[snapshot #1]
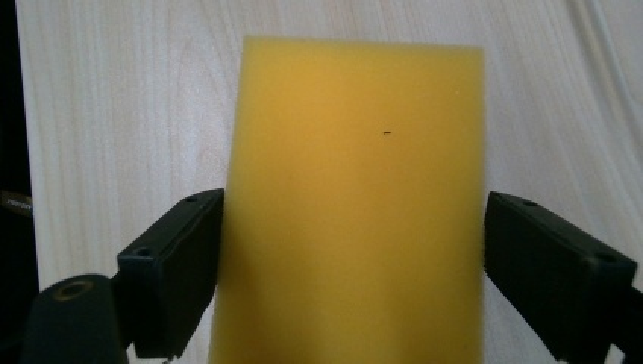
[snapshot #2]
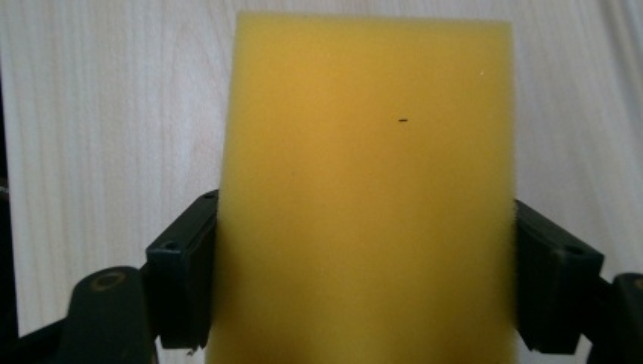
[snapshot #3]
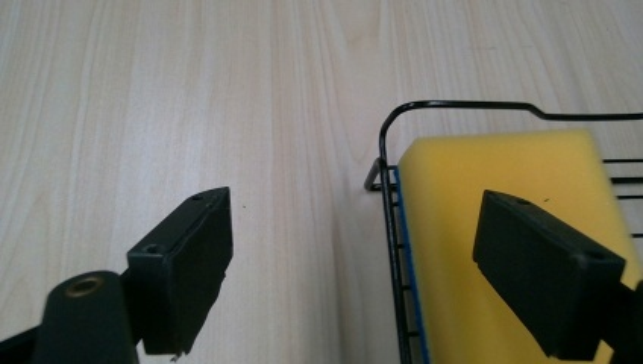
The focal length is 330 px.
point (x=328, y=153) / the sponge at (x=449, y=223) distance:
9cm
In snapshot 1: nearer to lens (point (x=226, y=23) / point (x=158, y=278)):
Point (x=158, y=278)
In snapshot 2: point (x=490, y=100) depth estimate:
7cm
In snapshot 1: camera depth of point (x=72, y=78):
13cm
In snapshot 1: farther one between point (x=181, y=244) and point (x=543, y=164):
Point (x=543, y=164)
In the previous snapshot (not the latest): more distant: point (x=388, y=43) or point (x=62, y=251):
Point (x=62, y=251)
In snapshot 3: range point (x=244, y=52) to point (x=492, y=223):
18cm
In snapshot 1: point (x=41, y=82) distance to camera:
13cm
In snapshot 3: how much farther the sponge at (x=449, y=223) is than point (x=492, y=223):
3cm
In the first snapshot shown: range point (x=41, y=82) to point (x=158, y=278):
13cm
